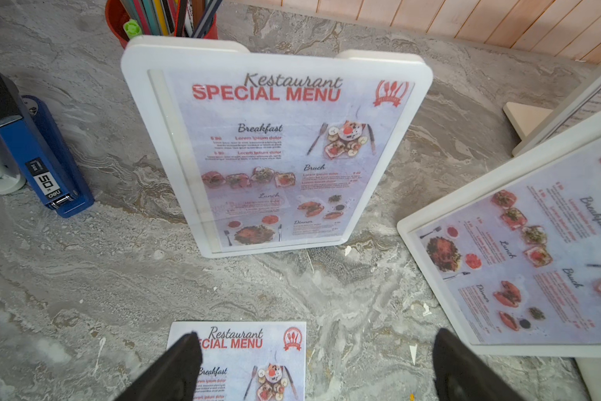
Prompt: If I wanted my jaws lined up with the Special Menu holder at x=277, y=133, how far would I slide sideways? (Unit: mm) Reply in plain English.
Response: In the left-right direction, the Special Menu holder at x=277, y=133 is displaced from the claw by 25 mm to the left.

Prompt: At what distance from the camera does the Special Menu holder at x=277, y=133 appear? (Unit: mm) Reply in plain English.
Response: The range from the camera to the Special Menu holder at x=277, y=133 is 169 mm.

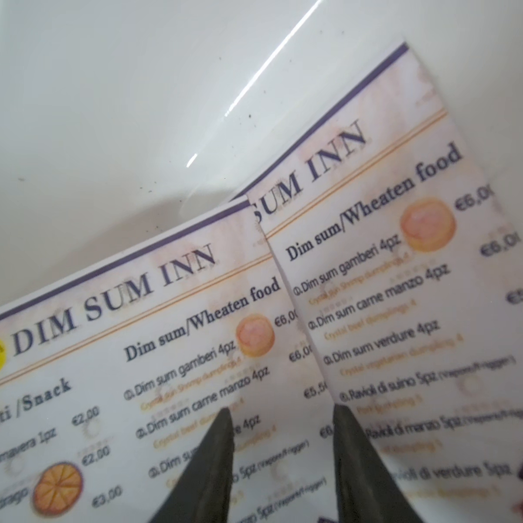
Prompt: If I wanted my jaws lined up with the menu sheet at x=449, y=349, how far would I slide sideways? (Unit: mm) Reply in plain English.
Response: In the left-right direction, the menu sheet at x=449, y=349 is displaced from the claw by 44 mm to the right.

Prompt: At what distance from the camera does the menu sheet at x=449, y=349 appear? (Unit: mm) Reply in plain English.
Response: The range from the camera to the menu sheet at x=449, y=349 is 80 mm.

